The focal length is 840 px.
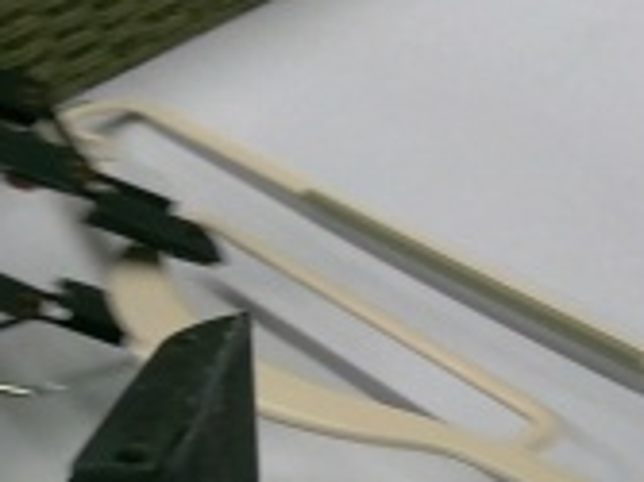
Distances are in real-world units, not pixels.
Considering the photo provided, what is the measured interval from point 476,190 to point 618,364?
102 millimetres

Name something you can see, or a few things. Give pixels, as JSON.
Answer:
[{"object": "hanger", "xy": [449, 267]}]

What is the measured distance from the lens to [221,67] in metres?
0.441

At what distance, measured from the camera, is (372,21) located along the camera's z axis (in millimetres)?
455

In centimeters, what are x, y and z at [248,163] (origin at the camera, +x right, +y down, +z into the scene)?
(-2.9, -3.1, 35.7)

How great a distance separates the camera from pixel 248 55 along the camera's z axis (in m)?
0.447

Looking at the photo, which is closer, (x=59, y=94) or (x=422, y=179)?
(x=422, y=179)

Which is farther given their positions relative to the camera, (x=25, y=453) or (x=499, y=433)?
(x=25, y=453)

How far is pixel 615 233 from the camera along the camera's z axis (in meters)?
0.293

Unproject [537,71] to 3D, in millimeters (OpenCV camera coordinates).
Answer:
(100, -77, 386)

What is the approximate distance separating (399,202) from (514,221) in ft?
0.154

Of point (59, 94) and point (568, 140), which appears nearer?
point (568, 140)

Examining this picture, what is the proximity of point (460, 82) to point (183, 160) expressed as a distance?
0.130m

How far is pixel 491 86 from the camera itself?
38.3 centimetres

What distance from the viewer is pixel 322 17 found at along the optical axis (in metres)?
0.468

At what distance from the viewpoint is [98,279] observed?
1.064ft

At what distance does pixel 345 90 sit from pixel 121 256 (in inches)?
7.10

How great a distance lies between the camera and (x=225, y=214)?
344 millimetres
